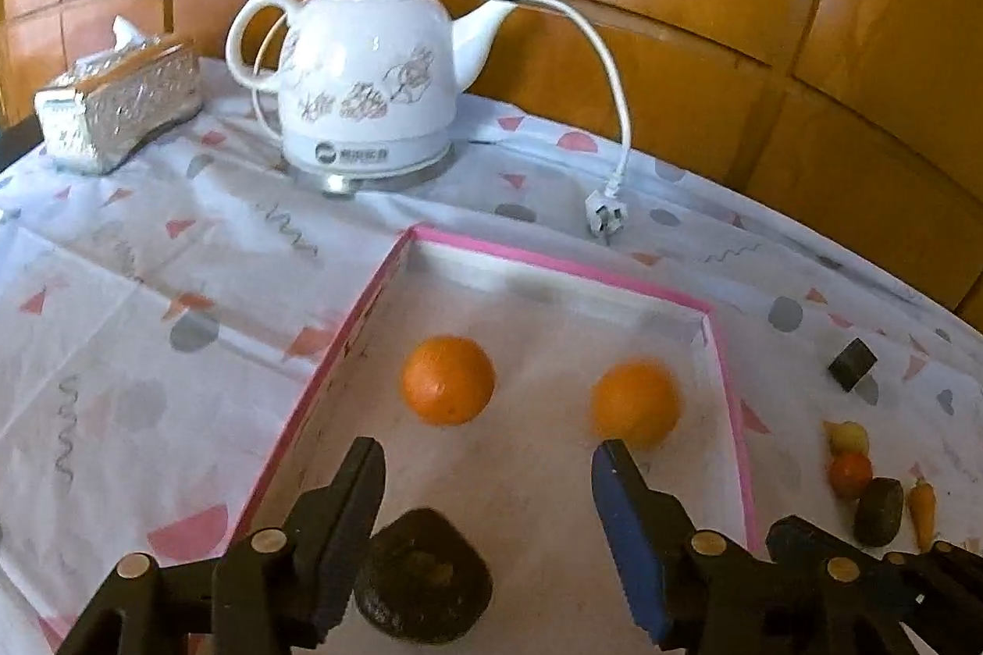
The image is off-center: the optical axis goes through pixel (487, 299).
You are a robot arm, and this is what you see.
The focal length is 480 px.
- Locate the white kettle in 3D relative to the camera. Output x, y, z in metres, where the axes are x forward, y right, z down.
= (0.289, -0.076, -0.176)
